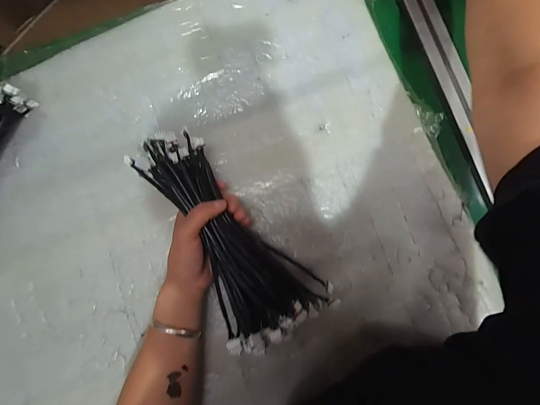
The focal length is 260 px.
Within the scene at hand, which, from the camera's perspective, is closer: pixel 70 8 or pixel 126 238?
pixel 126 238

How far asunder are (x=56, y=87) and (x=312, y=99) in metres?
0.344

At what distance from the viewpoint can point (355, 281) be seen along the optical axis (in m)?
0.327

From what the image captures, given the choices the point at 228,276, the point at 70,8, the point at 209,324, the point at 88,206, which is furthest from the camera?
the point at 70,8

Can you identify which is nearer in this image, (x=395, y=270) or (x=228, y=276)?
(x=228, y=276)

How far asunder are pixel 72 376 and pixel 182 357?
0.529 ft

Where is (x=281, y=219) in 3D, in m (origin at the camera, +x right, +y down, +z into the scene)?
(0.015, 0.022, 0.332)

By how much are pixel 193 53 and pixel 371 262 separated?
1.222ft

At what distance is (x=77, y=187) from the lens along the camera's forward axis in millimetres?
346

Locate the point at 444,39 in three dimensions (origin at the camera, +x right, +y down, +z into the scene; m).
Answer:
(0.243, -0.227, 0.356)

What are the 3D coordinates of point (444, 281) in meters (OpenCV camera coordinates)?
(0.221, 0.100, 0.324)

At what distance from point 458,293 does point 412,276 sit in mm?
64

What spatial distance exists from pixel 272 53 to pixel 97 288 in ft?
1.260

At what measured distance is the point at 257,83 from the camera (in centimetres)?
35.1

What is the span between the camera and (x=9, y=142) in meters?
0.336

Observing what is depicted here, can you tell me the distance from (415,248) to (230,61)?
35.2 cm

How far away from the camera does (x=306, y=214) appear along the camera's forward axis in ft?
1.094

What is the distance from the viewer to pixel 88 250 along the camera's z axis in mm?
327

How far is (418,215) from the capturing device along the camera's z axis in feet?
1.080

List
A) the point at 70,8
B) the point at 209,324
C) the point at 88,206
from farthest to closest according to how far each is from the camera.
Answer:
the point at 70,8
the point at 88,206
the point at 209,324

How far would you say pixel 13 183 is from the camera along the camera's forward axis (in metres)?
0.335

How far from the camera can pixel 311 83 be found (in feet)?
1.134

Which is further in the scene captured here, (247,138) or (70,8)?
(70,8)
